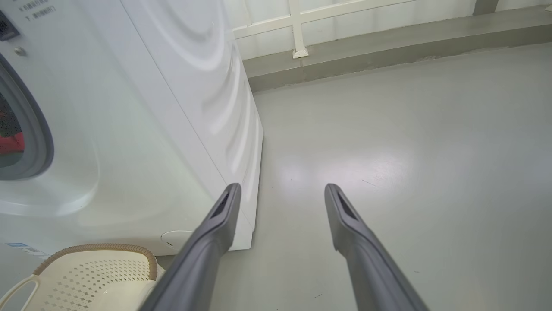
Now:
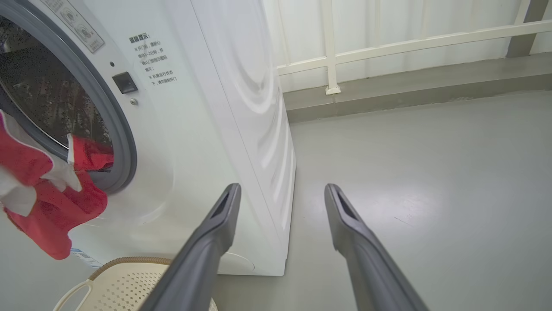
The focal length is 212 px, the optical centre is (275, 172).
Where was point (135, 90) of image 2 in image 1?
[16, 34]
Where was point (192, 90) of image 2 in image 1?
[78, 22]
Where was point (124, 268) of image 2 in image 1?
[74, 258]
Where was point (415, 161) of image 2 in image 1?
[383, 123]
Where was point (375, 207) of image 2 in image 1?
[344, 172]
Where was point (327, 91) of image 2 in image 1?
[294, 55]
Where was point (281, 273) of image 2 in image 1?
[247, 246]
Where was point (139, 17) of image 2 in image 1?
out of view
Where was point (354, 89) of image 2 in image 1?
[322, 51]
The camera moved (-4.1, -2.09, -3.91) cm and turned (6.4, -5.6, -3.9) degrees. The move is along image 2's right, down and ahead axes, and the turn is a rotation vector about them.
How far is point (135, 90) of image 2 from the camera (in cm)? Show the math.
Match in image 1: (16, 34)
Lens distortion: too large to triangulate
Depth ~ 24.7 cm
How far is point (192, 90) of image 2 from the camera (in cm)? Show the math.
Match in image 1: (78, 22)
Lens distortion: too large to triangulate
Depth ~ 22.0 cm
